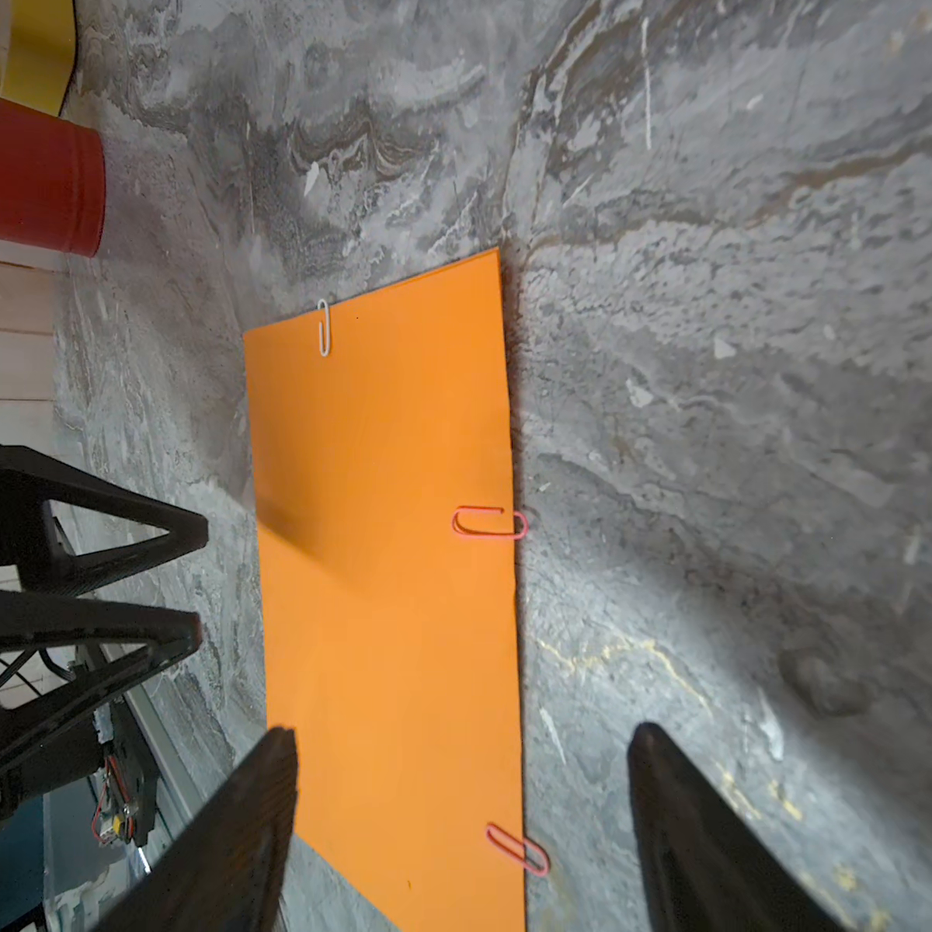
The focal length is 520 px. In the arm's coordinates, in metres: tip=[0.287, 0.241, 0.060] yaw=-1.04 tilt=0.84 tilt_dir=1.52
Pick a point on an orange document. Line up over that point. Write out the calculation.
Orange document: pixel (380, 425)
Going straight down, the gripper lands at: (602, 670)
Gap right in the picture: about -0.087 m
Gap up in the picture: about 0.058 m
Picture right, in the arm's axes = (cos(yaw), sin(yaw)) = (cos(-1.04), sin(-1.04)) = (0.506, -0.862)
Picture up, in the arm's axes = (-sin(yaw), cos(yaw)) = (0.862, 0.506)
Move = gap right * picture right + gap up * picture up = -0.087 * (0.506, -0.862) + 0.058 * (0.862, 0.506) = (0.006, 0.104) m
Goal = tip + move = (0.287, 0.241) + (0.006, 0.104) = (0.293, 0.345) m
Length of the move = sqrt(0.006^2 + 0.104^2) = 0.104 m
Lined up before moving (within 0.02 m)? 0.104 >= 0.02, so no
